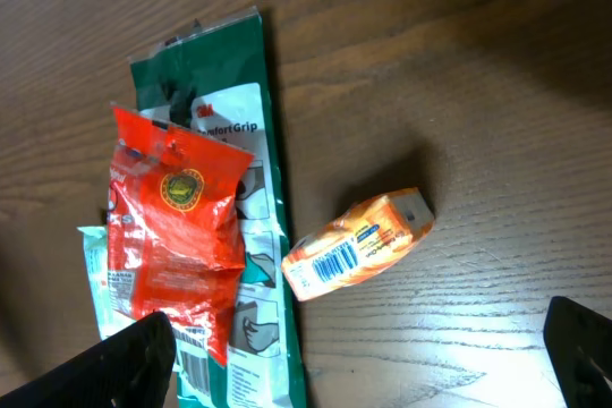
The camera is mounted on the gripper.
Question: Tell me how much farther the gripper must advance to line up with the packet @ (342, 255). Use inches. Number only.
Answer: 3.1

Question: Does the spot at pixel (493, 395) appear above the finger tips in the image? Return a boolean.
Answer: False

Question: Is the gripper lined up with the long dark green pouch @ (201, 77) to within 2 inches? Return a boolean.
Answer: False

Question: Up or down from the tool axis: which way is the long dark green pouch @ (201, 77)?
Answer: up

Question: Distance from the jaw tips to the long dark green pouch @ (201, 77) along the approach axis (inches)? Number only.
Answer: 7.6

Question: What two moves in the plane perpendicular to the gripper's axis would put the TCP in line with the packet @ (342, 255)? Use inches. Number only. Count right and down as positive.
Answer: (-0.2, 1.0)

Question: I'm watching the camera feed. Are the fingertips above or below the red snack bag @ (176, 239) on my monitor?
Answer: Below

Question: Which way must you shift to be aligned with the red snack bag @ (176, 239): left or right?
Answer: left

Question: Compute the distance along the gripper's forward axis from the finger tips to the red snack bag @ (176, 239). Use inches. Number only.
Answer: 4.9

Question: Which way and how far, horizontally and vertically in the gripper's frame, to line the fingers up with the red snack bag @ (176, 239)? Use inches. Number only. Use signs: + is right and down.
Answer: (-4.3, 1.8)

